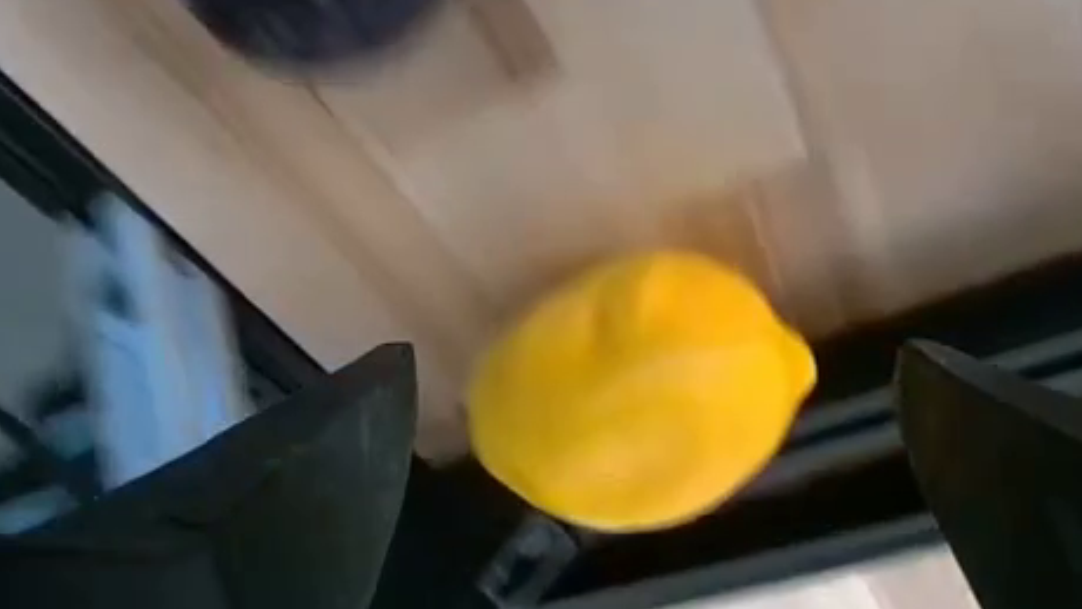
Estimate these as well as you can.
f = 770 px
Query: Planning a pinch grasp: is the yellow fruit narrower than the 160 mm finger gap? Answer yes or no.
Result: yes
